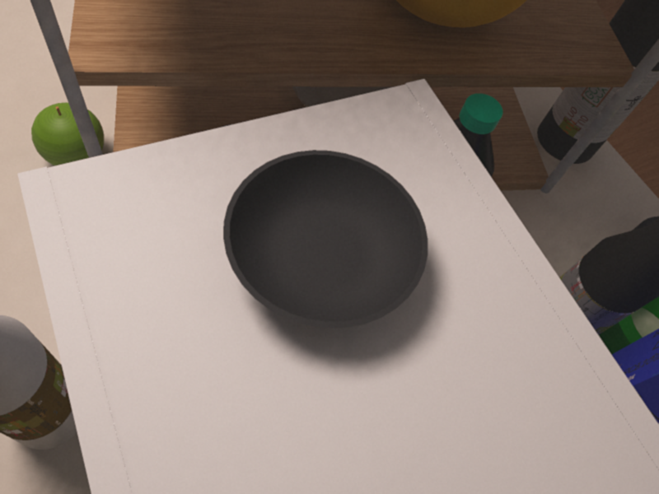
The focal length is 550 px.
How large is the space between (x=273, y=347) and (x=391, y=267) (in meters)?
0.071

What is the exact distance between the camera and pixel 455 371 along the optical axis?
26.7 centimetres

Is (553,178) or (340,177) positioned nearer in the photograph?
(340,177)

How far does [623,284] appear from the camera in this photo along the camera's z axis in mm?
424

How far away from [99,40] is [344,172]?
0.857 feet

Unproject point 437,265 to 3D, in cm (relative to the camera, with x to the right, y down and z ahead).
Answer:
(5.8, 1.0, 29.5)

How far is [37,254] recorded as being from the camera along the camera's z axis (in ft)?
0.874

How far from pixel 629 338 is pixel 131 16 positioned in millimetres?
523

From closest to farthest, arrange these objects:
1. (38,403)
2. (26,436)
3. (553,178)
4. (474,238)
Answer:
(474,238)
(38,403)
(26,436)
(553,178)

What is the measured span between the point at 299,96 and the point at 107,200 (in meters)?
0.361

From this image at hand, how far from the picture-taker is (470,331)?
0.279 meters

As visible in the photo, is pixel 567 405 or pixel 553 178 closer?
pixel 567 405

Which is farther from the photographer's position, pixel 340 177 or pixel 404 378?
pixel 340 177

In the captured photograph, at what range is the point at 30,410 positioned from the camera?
1.201 ft

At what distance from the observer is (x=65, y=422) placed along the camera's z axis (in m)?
0.424

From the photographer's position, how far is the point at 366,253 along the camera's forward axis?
288 mm

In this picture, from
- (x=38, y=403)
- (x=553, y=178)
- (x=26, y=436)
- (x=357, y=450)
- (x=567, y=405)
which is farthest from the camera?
(x=553, y=178)

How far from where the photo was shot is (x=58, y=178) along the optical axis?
290 millimetres

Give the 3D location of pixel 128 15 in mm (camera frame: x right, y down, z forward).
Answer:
(-163, -189, 450)

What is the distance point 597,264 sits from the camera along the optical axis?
0.438 metres

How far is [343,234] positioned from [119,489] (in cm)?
15.6

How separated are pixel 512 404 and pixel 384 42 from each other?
33.2 cm

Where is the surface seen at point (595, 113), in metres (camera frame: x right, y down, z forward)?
(0.294, -0.148, 0.610)
